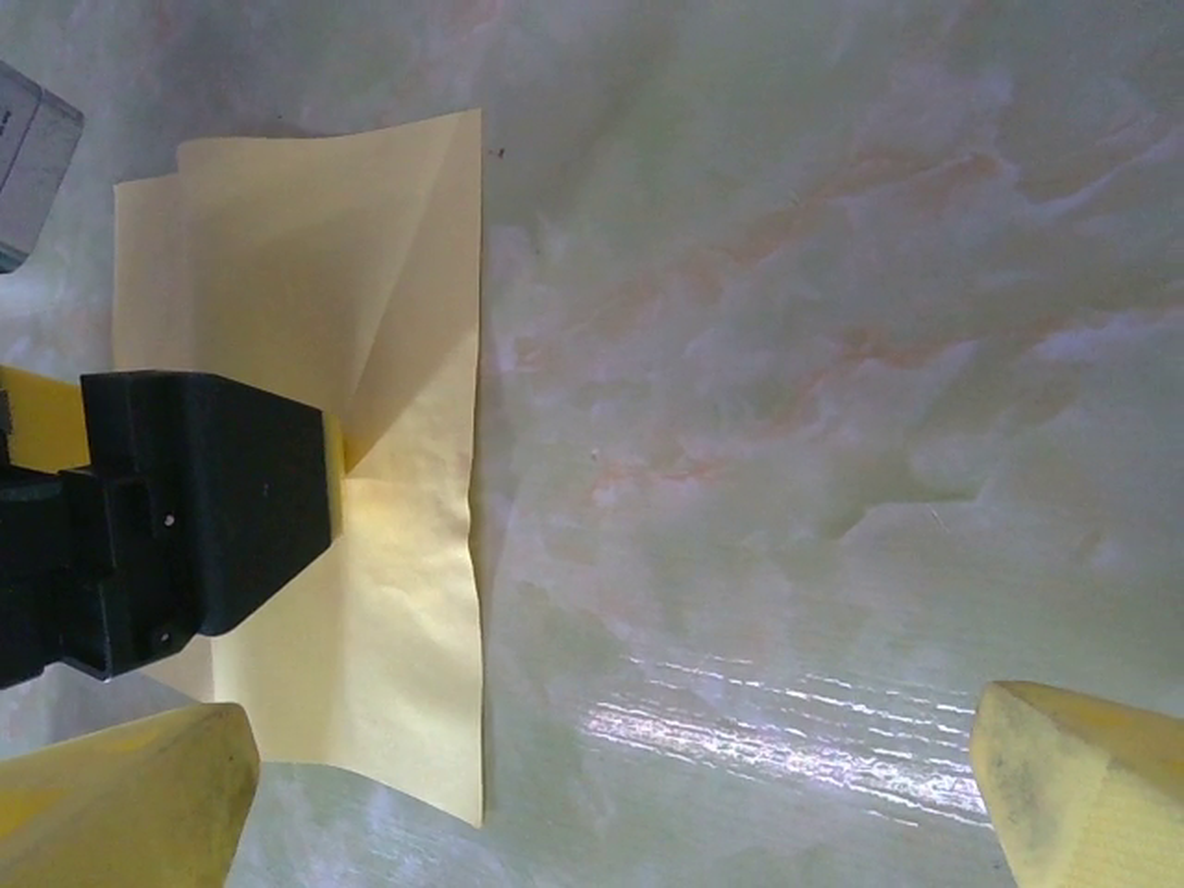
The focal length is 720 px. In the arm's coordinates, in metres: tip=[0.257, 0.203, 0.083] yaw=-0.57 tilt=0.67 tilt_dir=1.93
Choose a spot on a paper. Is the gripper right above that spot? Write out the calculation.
Paper: pixel (306, 269)
Going straight down, the gripper lands at: (788, 598)
Offset right in the picture ≈ -0.149 m
Offset up in the picture ≈ 0.086 m
Picture right, in the arm's axes = (cos(yaw), sin(yaw)) = (cos(-0.57), sin(-0.57)) = (0.842, -0.540)
Picture up, in the arm's axes = (-sin(yaw), cos(yaw)) = (0.540, 0.842)
Move = offset right × picture right + offset up × picture up = -0.149 × (0.842, -0.540) + 0.086 × (0.540, 0.842) = (-0.079, 0.153) m
New position = tip + move = (0.257, 0.203) + (-0.079, 0.153) = (0.178, 0.356) m
Distance to move = √((-0.079)² + 0.153²) = 0.172 m
Lined up (within 0.02 m)? 0.172 ≥ 0.02, so no
